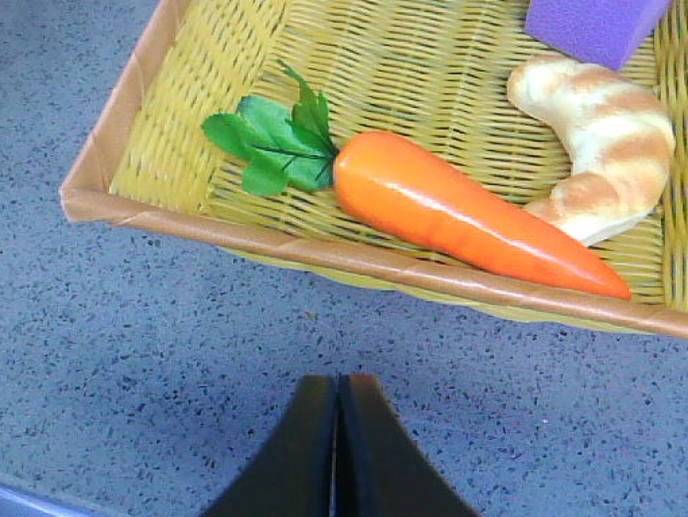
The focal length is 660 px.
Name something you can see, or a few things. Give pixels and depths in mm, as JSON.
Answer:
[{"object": "bread roll", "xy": [603, 158], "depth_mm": 301}, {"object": "toy carrot", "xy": [462, 211], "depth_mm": 272}, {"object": "purple cube", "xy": [603, 3], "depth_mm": 342}]

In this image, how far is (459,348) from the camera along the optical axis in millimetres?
297

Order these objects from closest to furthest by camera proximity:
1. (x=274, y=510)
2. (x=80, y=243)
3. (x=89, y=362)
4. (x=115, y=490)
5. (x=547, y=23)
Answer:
(x=274, y=510)
(x=115, y=490)
(x=89, y=362)
(x=80, y=243)
(x=547, y=23)

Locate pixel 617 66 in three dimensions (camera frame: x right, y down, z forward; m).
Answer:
(0.148, -0.103, 0.364)

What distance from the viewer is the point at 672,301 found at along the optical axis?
0.927ft

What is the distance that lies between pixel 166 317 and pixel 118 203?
8.7cm

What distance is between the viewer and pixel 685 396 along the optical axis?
29.4 cm

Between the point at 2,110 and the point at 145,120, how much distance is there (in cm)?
14.7

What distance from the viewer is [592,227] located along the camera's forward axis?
0.284m

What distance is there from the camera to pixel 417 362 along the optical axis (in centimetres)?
29.3

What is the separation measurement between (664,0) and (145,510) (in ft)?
1.178

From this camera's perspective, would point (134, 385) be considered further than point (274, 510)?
Yes

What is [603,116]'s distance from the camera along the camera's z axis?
0.311 m

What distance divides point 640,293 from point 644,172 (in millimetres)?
53

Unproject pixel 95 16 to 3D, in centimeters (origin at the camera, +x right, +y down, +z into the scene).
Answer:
(-14.6, -14.1, 39.1)

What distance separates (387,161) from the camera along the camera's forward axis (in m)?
0.283

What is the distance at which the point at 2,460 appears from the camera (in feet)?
0.877

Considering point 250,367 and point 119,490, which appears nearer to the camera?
point 119,490
